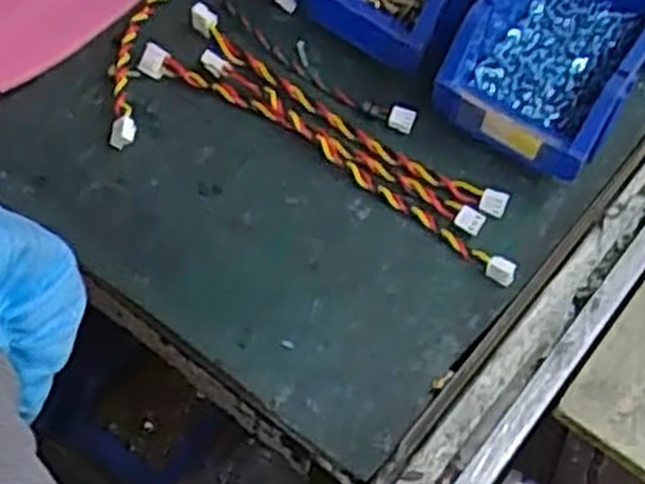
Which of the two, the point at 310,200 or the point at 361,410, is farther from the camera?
the point at 310,200

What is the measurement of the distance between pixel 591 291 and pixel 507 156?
9.8cm

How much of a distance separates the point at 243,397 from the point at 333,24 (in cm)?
26.2

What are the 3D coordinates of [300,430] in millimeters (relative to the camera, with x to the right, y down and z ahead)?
(-11, 95, 471)

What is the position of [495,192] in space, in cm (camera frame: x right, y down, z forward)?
(10.4, -3.0, 55.9)

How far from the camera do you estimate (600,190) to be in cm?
58.5

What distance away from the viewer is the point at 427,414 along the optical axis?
0.489m

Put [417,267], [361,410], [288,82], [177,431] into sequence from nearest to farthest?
[361,410] → [417,267] → [288,82] → [177,431]

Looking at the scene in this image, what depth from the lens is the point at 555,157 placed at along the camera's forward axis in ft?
1.824

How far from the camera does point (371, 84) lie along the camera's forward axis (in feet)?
1.962

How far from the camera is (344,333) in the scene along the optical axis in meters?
0.508

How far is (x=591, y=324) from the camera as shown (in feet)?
1.799

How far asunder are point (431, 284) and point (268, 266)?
0.093 m

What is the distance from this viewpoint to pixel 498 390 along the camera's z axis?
0.520m

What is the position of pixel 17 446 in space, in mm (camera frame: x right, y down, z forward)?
(-86, 58, 268)

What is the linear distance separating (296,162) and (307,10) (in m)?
0.117

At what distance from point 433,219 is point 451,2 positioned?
140mm

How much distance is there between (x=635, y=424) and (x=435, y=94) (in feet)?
0.743

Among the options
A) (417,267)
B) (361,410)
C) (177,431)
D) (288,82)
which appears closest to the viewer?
(361,410)

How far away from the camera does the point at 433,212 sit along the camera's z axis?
556 mm

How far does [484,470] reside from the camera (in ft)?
1.614

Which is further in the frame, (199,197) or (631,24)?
(631,24)
